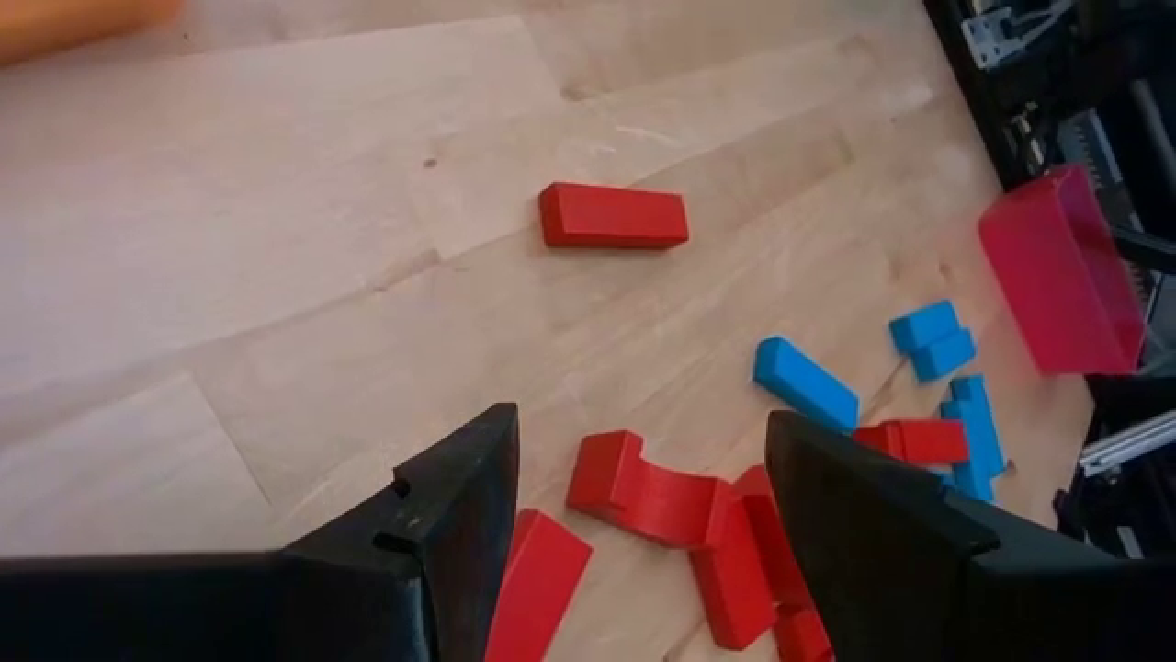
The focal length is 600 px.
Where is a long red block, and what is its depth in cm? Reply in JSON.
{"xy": [664, 504], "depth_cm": 25.0}
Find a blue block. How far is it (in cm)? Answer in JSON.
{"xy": [791, 376], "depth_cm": 32.3}
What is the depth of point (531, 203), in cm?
26.5
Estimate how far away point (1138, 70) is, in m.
0.538
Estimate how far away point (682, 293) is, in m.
0.308
